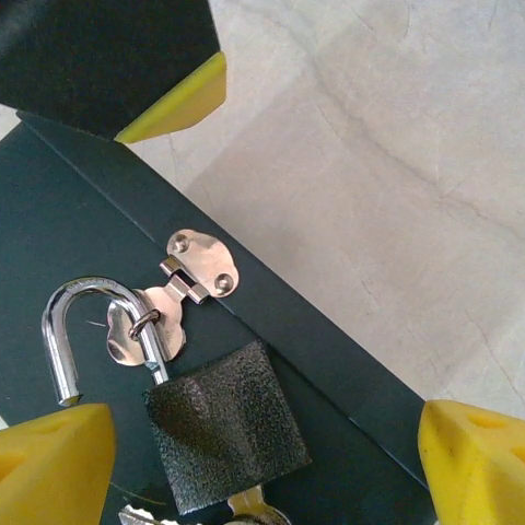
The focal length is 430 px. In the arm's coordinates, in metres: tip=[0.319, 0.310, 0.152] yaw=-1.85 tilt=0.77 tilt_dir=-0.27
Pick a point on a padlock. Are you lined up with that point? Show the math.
Padlock: at (225, 438)
Where the gripper would land if lowered vertically: (265, 426)
Offset right in the picture ~ -0.009 m
Offset up in the picture ~ -0.002 m
Picture right, in the arm's axes = (cos(yaw), sin(yaw)) = (cos(-1.85), sin(-1.85)) = (-0.276, -0.961)
Picture up, in the arm's axes = (-sin(yaw), cos(yaw)) = (0.961, -0.276)
Move = offset right * picture right + offset up * picture up = -0.009 * (-0.276, -0.961) + (-0.002) * (0.961, -0.276) = (0.001, 0.009) m
New position = tip + move = (0.319, 0.310) + (0.001, 0.009) = (0.320, 0.319) m
Length of the move = sqrt(0.001**2 + 0.009**2) = 0.009 m
Lined up (within 0.02 m)? 0.009 < 0.02, so yes
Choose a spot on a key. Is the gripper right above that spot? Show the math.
Key: at (248, 502)
Where the gripper would land if lowered vertically: (265, 426)
Offset right in the picture ~ -0.005 m
Offset up in the picture ~ -0.016 m
Picture right, in the arm's axes = (cos(yaw), sin(yaw)) = (cos(-1.85), sin(-1.85)) = (-0.276, -0.961)
Picture up, in the arm's axes = (-sin(yaw), cos(yaw)) = (0.961, -0.276)
Move = offset right * picture right + offset up * picture up = -0.005 * (-0.276, -0.961) + (-0.016) * (0.961, -0.276) = (-0.014, 0.009) m
New position = tip + move = (0.319, 0.310) + (-0.014, 0.009) = (0.305, 0.319) m
Length of the move = sqrt((-0.014)**2 + 0.009**2) = 0.017 m
Lined up (within 0.02 m)? 0.017 < 0.02, so yes
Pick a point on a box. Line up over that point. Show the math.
Box: at (11, 263)
Where the gripper would land if lowered vertically: (265, 426)
Offset right in the picture ~ -0.074 m
Offset up in the picture ~ 0.045 m
Picture right, in the arm's axes = (cos(yaw), sin(yaw)) = (cos(-1.85), sin(-1.85)) = (-0.276, -0.961)
Picture up, in the arm's axes = (-sin(yaw), cos(yaw)) = (0.961, -0.276)
Move = offset right * picture right + offset up * picture up = -0.074 * (-0.276, -0.961) + 0.045 * (0.961, -0.276) = (0.064, 0.059) m
New position = tip + move = (0.319, 0.310) + (0.064, 0.059) = (0.383, 0.369) m
Length of the move = sqrt(0.064**2 + 0.059**2) = 0.087 m
Lined up before moving (within 0.02 m)? 0.087 >= 0.02, so no
